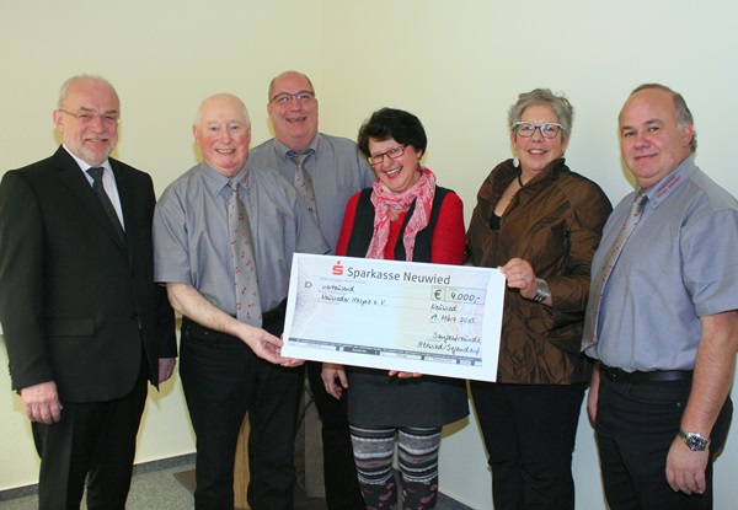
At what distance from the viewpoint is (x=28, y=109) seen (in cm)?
355

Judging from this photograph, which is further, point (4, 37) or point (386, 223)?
point (4, 37)

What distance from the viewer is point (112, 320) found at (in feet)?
8.07

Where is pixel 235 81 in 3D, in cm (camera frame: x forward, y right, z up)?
(421, -78, 102)

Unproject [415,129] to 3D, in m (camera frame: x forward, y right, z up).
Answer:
(2.65, 0.17, 0.46)

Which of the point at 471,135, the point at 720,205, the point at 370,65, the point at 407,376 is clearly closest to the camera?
the point at 720,205

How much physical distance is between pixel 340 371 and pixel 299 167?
3.06 ft

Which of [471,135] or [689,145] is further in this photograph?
[471,135]

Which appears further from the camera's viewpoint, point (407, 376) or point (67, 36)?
point (67, 36)

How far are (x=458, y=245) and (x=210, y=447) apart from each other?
1.16 meters

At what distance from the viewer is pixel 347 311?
93.6 inches

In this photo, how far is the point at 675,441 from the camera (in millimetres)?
2010

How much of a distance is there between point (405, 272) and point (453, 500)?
1.81 metres

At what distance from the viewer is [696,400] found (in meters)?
1.97

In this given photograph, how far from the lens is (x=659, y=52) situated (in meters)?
2.56

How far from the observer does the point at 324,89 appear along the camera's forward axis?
180 inches

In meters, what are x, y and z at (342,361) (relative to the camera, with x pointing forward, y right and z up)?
(2.36, -0.09, -0.35)

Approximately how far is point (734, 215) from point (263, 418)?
1735mm

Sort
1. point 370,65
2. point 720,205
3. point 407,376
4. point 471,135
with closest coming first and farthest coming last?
point 720,205 < point 407,376 < point 471,135 < point 370,65

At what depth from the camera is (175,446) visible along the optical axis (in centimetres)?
416

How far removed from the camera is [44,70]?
3.58 meters

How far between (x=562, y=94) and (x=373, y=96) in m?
1.47

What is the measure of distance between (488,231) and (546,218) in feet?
0.81
